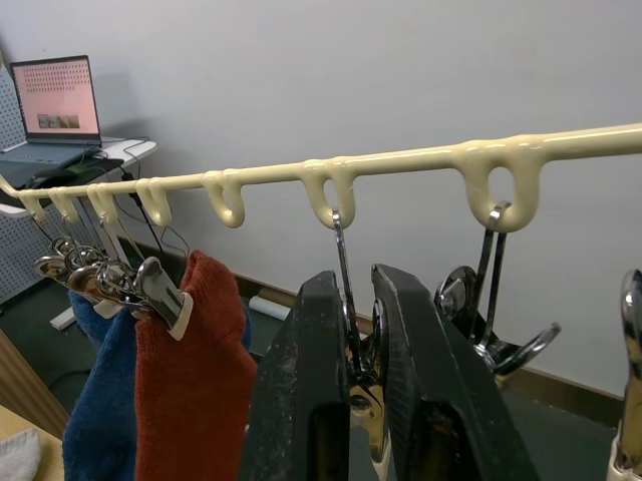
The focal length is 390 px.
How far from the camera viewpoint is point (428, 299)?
0.080m

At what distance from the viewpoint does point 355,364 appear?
0.093 metres

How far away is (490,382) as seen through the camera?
0.064 meters

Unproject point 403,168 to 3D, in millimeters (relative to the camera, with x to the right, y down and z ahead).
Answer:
(21, -18, 101)

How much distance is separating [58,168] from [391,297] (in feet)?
3.825

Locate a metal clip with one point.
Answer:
[345,331]

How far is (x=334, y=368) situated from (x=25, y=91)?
1.513m

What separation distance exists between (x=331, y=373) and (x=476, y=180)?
0.059 metres

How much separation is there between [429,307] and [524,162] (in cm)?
4.0

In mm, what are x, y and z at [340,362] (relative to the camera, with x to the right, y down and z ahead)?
(3, 21, 65)

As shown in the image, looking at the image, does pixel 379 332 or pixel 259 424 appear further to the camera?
pixel 379 332

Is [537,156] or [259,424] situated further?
[537,156]

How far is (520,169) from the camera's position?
0.290ft

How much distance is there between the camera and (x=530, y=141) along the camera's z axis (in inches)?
3.37

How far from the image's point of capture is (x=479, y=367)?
0.218 feet

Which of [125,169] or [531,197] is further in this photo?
[125,169]

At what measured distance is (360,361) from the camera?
0.306 feet

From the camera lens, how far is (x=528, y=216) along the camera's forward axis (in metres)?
0.094
